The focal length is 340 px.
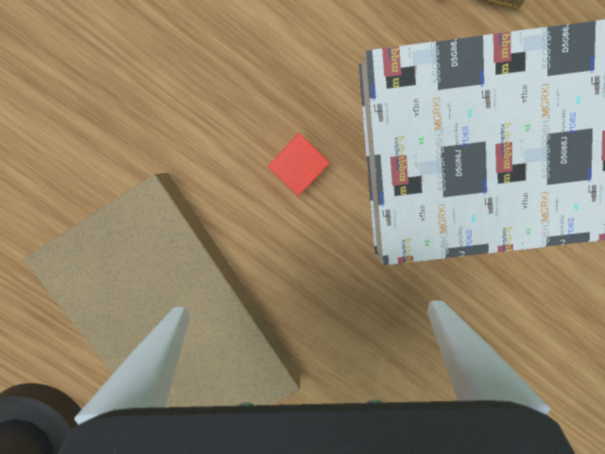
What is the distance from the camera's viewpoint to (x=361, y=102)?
0.826 feet

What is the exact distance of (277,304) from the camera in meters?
0.280

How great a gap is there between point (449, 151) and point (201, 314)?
0.208 metres

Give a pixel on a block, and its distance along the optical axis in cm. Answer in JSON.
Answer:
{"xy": [299, 164], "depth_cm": 24.1}

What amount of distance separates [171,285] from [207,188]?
76 millimetres

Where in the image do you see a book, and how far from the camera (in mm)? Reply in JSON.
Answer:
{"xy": [486, 143], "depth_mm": 227}

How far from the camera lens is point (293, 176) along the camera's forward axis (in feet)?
0.794

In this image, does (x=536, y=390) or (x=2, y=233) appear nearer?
(x=2, y=233)

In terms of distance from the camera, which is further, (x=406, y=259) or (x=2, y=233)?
(x=2, y=233)

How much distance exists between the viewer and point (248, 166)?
26.0cm

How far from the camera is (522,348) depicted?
28.6cm

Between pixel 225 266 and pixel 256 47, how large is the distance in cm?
16.1

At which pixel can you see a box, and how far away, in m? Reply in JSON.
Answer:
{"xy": [154, 275], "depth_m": 0.249}

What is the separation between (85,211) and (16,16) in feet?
0.465

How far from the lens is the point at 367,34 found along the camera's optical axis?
0.243 metres

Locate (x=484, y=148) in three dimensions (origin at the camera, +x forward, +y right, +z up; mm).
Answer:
(227, 120, 52)

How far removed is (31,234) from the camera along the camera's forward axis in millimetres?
270

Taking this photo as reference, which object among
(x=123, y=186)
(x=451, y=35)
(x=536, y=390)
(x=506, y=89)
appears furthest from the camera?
(x=536, y=390)

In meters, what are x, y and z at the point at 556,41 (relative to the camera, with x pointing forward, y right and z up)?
(0.216, 0.159, 0.116)

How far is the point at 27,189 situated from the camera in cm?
26.4
